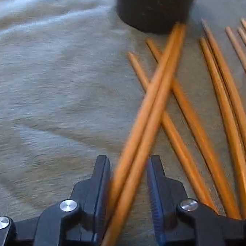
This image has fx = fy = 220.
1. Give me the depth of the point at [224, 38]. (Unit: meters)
0.201 meters.
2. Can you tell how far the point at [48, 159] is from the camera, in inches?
I'd say 5.4 inches.
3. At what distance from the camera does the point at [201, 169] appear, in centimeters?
Looks like 14.2 centimeters.
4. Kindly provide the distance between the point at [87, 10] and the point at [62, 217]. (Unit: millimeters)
It comes to 196 millimeters.
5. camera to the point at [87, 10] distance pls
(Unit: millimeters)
202 millimeters.
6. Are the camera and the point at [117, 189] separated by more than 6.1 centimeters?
yes
